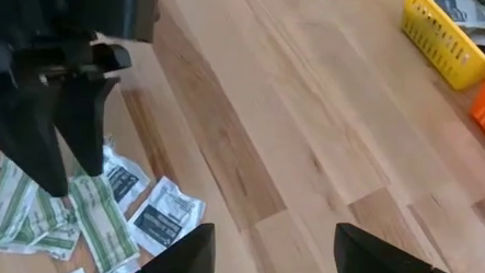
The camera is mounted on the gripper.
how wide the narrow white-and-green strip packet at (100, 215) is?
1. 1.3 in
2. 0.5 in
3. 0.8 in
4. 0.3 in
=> 1
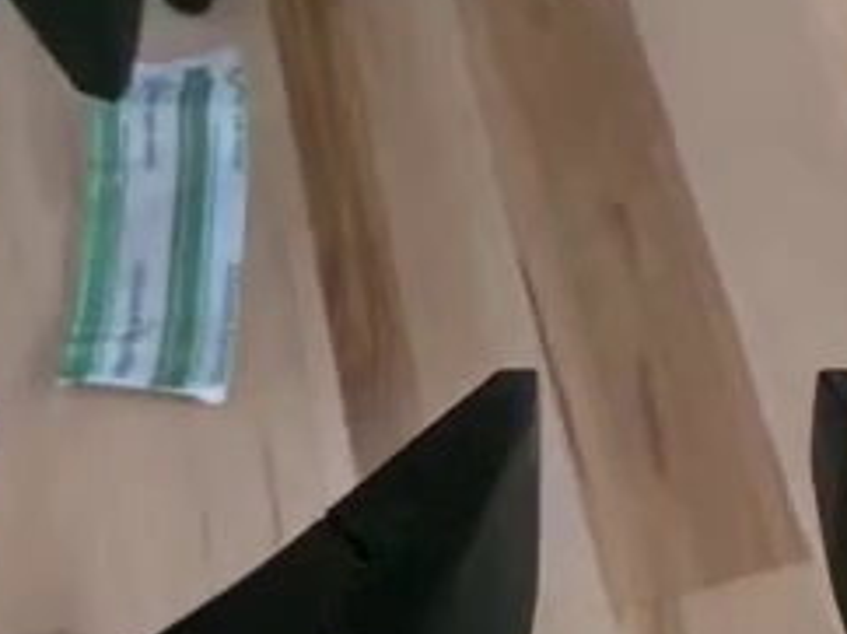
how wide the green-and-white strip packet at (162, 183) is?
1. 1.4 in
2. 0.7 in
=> 1
